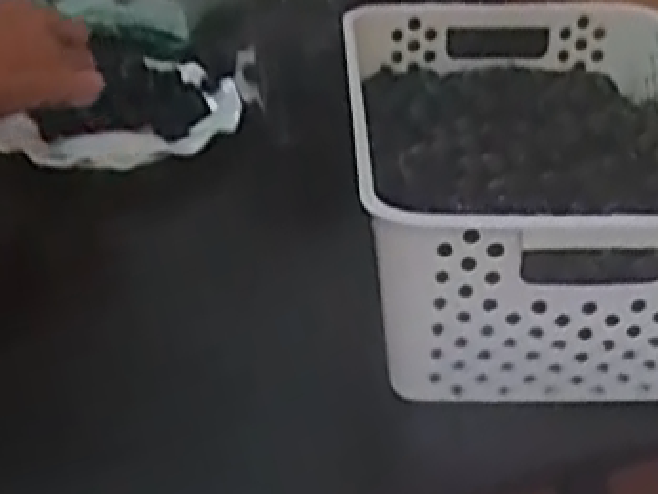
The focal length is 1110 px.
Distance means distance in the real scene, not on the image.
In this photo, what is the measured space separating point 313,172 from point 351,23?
132 mm

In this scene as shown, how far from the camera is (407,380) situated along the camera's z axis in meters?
0.556

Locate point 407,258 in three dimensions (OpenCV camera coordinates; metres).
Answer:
(0.036, 0.005, 0.514)

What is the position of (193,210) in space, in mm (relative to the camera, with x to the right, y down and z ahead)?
(-102, -27, 839)

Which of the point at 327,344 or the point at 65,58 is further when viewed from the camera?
the point at 327,344

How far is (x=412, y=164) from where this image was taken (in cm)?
60.4

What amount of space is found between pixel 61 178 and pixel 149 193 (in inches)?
2.65

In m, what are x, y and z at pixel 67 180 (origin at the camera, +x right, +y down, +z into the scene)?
(-0.185, -0.047, 0.787)

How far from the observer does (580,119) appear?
64.3 centimetres

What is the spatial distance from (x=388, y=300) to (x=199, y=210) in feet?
1.096

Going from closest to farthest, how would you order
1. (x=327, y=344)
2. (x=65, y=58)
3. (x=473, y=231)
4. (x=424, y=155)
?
(x=473, y=231) → (x=424, y=155) → (x=65, y=58) → (x=327, y=344)

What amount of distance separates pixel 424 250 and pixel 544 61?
0.319 metres

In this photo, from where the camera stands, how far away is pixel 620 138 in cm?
64.7

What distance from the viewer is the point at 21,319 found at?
857 mm

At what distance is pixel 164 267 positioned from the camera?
0.861 m

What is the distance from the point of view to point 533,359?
1.758 feet

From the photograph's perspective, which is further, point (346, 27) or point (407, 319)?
point (346, 27)

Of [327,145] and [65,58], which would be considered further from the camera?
[327,145]

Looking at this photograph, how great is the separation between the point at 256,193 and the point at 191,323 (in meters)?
0.120

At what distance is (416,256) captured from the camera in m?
0.509

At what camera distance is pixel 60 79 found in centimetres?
72.0

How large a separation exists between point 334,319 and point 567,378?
376mm

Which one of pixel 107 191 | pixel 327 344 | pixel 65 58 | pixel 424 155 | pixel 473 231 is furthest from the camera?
pixel 327 344
